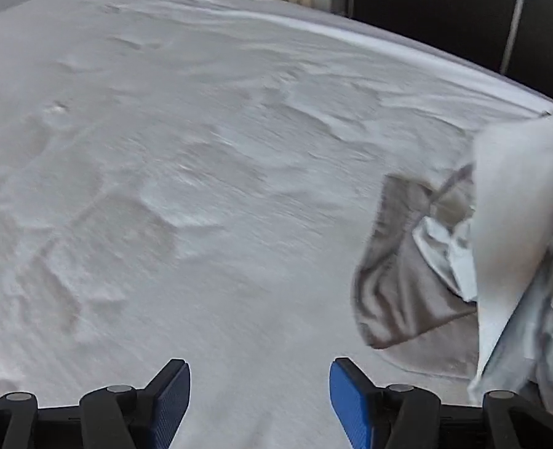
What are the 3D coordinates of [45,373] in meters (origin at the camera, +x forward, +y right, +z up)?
(0.305, -0.176, -0.111)

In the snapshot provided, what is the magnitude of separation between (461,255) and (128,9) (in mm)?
791

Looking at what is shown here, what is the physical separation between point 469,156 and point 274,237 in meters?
0.25

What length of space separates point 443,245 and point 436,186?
10.7cm

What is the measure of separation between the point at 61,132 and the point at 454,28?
1420mm

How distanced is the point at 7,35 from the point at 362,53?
72.5 centimetres

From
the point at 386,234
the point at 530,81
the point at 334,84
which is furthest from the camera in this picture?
the point at 530,81

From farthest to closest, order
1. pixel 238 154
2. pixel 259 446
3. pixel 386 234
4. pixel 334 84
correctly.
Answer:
pixel 334 84 > pixel 238 154 > pixel 386 234 > pixel 259 446

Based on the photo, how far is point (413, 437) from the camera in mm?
76

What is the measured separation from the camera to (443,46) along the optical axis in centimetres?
152.6

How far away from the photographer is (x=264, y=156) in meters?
0.47

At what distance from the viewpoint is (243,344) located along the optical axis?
0.33 metres

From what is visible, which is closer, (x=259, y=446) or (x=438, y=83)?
(x=259, y=446)

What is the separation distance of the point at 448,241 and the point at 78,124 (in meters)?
0.44

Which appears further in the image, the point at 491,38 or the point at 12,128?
the point at 491,38

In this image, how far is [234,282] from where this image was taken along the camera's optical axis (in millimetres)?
364

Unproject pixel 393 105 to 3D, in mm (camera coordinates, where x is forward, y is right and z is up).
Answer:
(547, 145, 148)

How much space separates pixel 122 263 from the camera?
0.38m

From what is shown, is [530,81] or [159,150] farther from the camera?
[530,81]

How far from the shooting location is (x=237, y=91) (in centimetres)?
56.8

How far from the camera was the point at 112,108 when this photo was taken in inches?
21.72

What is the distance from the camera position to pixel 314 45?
0.67 metres

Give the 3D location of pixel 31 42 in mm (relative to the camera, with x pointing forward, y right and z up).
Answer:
(751, -469, 361)
